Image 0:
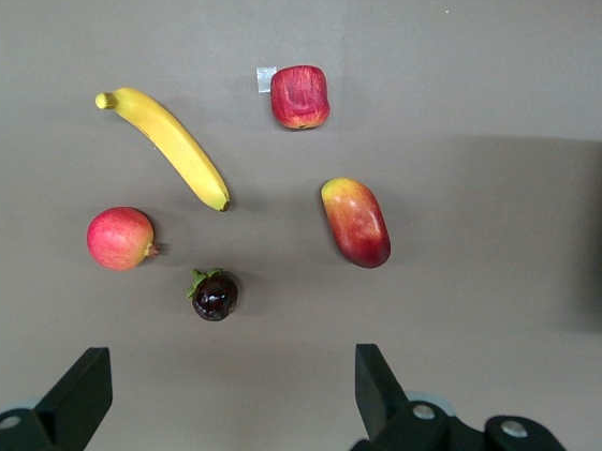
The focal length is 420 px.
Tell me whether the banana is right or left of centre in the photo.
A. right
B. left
B. left
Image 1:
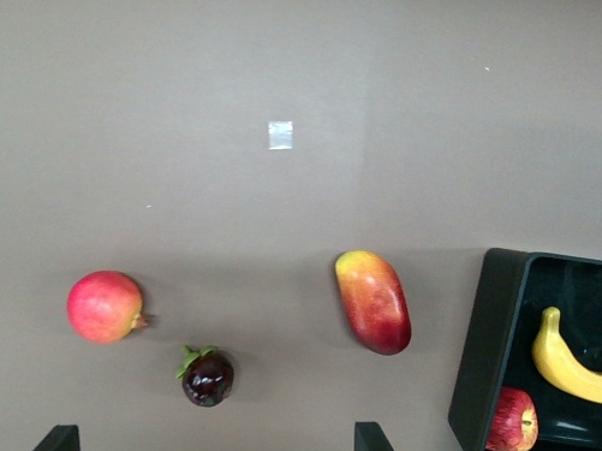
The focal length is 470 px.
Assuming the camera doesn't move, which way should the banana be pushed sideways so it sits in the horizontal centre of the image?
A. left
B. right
A. left
